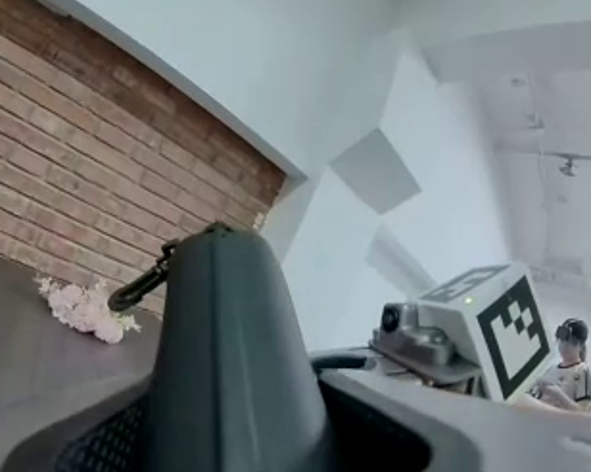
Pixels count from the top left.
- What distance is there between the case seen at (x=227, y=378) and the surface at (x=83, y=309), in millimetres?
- I get 582 mm.
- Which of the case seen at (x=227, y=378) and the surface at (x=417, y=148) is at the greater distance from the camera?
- It's the surface at (x=417, y=148).
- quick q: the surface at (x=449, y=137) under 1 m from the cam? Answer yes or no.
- no
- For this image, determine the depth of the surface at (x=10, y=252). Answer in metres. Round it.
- Roughly 0.55 m from the viewpoint.
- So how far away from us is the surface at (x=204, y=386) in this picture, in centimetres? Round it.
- About 8 cm from the camera.
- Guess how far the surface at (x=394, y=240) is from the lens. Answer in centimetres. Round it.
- That's 151 cm.
